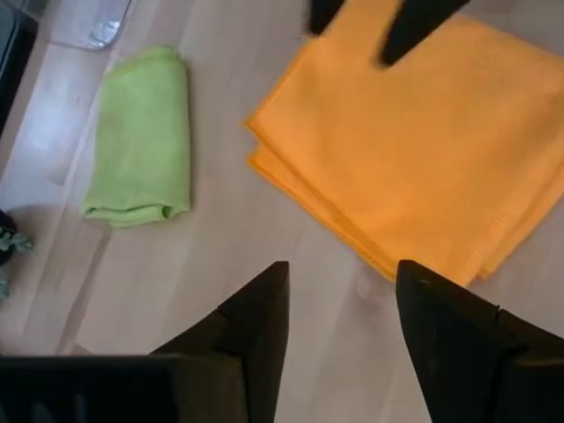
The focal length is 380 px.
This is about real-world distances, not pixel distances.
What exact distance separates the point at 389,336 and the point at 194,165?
0.21 metres

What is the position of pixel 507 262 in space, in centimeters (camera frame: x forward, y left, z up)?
(22.0, -13.6, -3.1)

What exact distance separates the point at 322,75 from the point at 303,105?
0.03 meters

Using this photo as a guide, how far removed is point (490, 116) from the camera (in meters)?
0.23

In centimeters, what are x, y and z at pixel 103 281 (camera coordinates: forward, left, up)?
(36.7, 16.7, -6.6)

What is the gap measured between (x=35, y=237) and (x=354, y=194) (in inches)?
13.99

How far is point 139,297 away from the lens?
1.130ft

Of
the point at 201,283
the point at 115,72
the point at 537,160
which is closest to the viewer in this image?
the point at 537,160

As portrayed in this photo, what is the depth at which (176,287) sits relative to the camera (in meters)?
0.33

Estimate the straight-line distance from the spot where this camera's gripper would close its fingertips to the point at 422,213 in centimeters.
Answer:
15.6

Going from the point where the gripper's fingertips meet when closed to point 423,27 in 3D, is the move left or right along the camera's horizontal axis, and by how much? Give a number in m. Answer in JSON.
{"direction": "right", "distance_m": 0.048}

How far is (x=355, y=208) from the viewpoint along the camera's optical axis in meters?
0.26

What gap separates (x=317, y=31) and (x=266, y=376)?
183mm

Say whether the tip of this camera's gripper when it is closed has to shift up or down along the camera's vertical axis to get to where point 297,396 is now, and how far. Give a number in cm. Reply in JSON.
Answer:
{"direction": "down", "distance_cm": 11.0}

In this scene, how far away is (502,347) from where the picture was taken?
0.188 ft

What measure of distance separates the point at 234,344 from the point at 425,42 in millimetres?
267

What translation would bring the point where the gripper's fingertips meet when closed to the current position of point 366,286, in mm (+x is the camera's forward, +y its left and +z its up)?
(147, -41, -31)

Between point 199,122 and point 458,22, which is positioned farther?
point 199,122

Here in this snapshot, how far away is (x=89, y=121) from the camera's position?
0.42m

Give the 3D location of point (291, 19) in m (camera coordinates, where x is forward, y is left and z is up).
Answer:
(0.321, -0.009, 0.162)

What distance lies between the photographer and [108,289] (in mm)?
362

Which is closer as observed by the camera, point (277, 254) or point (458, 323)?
point (458, 323)

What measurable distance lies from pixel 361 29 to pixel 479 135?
0.389ft

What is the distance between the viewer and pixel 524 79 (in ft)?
0.75

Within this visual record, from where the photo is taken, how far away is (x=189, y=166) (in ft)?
1.10

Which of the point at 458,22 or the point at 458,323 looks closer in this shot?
the point at 458,323

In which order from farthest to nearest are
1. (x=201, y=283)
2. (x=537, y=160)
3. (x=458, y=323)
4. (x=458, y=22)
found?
(x=201, y=283) > (x=458, y=22) > (x=537, y=160) > (x=458, y=323)
